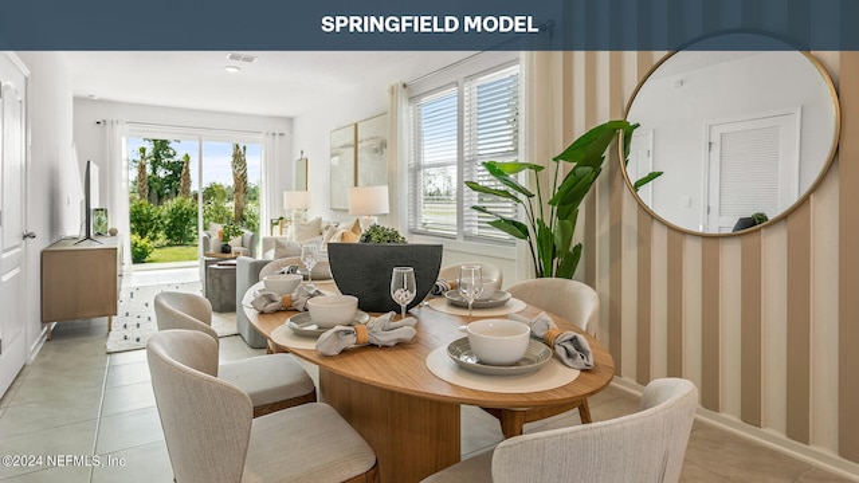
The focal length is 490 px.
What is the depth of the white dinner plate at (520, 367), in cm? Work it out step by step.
Endpoints: (447, 353), (551, 357)
Physical span ≈ 24.8 cm
Span in the image = √((551 − 447)² + (357 − 353)²) = 104 px
Distance = focal length × physical span / span in the image = 490 × 24.8 / 104 = 116.8 cm
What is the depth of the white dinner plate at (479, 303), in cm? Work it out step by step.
Endpoints: (444, 296), (511, 297)
Physical span ≈ 24.5 cm
Span in the image = √((511 − 444)² + (297 − 296)²) = 67 px
Distance = focal length × physical span / span in the image = 490 × 24.5 / 67 = 179.2 cm
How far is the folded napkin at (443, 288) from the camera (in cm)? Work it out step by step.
Endpoints: (432, 287), (456, 287)
Physical span ≈ 9.7 cm
Span in the image = 456 − 432 = 24 px
Distance = focal length × physical span / span in the image = 490 × 9.7 / 24 = 198.0 cm
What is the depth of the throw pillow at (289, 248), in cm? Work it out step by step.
Endpoints: (274, 248), (300, 248)
Physical span ≈ 23.5 cm
Span in the image = 300 − 274 = 26 px
Distance = focal length × physical span / span in the image = 490 × 23.5 / 26 = 442.9 cm
